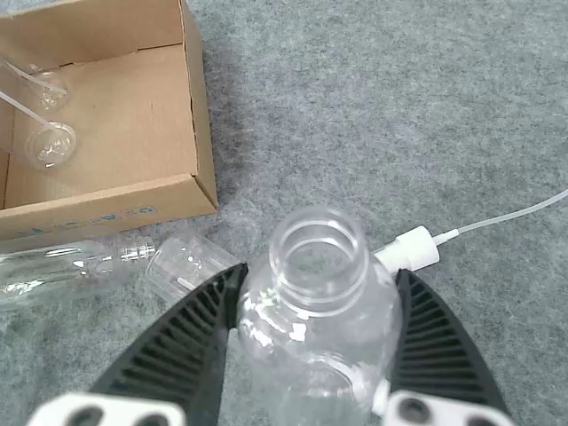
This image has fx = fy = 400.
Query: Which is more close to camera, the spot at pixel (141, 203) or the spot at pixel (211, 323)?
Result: the spot at pixel (211, 323)
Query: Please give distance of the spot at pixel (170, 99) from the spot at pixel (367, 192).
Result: 6.9 in
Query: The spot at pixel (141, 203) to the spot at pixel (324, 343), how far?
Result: 6.7 in
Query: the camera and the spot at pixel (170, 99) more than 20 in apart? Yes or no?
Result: no
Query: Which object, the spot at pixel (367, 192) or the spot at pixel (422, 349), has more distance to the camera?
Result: the spot at pixel (367, 192)
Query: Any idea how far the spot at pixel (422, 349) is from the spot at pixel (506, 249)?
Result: 7.9 in
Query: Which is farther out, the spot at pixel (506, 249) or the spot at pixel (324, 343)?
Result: the spot at pixel (506, 249)
